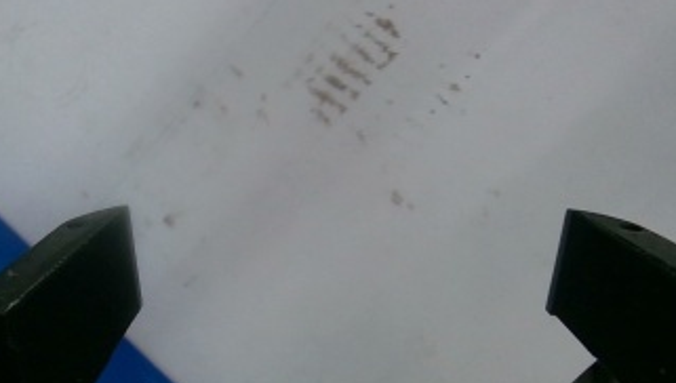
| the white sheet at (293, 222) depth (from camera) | 28.6 cm |
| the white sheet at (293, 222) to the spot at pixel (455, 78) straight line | 13.1 cm |
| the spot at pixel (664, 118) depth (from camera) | 29.1 cm |
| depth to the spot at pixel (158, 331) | 28.7 cm |
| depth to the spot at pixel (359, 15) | 28.1 cm |
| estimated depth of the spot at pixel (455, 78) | 28.5 cm |
